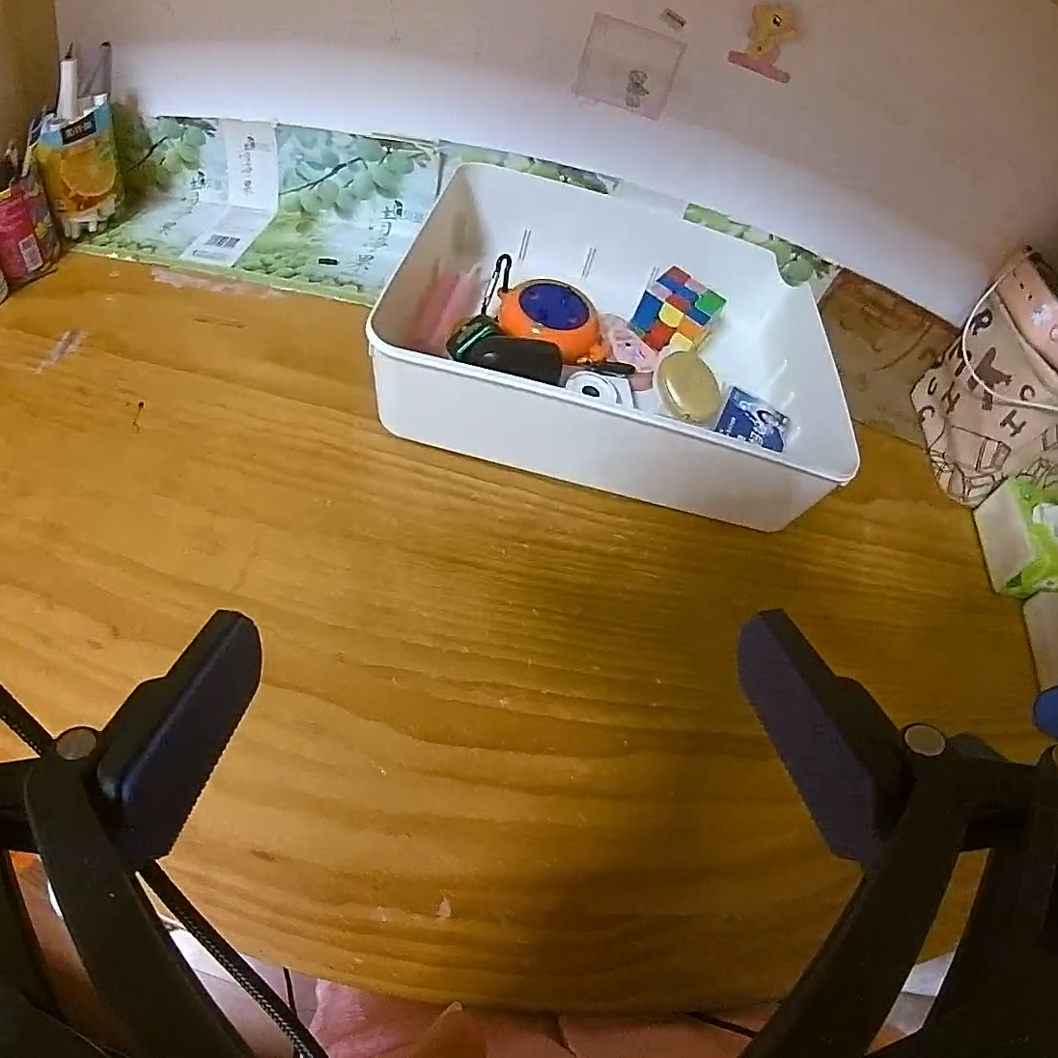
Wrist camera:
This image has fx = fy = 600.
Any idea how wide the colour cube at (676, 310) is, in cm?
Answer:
5.7 cm, roughly.
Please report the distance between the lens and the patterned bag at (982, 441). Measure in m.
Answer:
The camera is 0.402 m from the patterned bag at (982, 441).
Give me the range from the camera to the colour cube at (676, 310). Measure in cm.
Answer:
I'd say 43.0 cm.
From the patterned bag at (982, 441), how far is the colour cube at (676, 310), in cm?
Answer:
Roughly 31.9 cm in a straight line.
